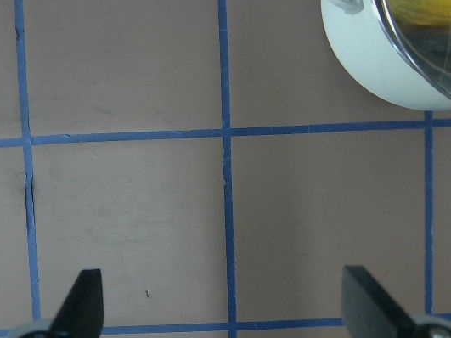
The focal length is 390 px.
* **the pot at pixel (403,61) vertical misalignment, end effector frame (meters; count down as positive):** -0.102
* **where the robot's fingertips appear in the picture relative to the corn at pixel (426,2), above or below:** below
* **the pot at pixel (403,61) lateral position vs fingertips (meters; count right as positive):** 0.170
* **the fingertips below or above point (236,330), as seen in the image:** above
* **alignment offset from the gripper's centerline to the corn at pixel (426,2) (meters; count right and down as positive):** (0.213, -0.160)
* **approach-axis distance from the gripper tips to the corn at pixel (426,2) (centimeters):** 22.7
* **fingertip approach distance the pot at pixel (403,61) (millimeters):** 183
